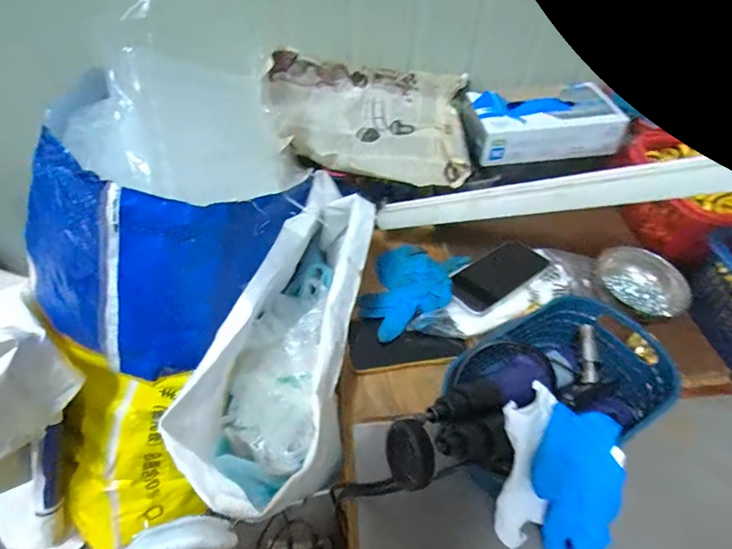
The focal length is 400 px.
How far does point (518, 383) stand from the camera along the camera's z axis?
373 millimetres

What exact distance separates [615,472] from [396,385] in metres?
0.235

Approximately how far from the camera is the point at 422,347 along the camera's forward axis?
0.503 m

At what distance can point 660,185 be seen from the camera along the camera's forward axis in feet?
1.279

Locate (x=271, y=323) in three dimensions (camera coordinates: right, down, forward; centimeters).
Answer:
(-12.2, 6.4, 51.2)

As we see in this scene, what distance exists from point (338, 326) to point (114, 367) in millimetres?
316

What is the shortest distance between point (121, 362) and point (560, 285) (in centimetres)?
56.8

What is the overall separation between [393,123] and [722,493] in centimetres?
62.2

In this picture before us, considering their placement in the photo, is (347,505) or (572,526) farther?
(347,505)

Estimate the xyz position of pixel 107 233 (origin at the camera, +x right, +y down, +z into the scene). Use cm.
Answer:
(-24.8, -3.9, 38.1)

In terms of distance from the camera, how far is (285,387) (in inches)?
17.95

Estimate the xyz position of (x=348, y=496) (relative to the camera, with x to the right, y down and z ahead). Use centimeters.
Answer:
(-1.7, 21.6, 38.4)

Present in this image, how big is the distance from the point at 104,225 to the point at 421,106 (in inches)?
20.21

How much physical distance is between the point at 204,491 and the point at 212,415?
0.111 m

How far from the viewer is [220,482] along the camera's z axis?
12.94 inches

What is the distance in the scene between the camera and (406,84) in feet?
2.141

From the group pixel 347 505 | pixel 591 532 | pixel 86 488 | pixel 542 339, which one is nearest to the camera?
pixel 591 532

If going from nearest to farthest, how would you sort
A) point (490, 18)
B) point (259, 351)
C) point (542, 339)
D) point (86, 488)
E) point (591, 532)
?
point (591, 532) < point (542, 339) < point (259, 351) < point (490, 18) < point (86, 488)

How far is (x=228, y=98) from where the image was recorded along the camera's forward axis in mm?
477

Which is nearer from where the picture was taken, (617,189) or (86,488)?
(617,189)

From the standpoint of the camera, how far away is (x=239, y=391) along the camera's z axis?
1.546 feet

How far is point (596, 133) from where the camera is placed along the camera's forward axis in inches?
23.42

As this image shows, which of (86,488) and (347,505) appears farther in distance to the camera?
(86,488)
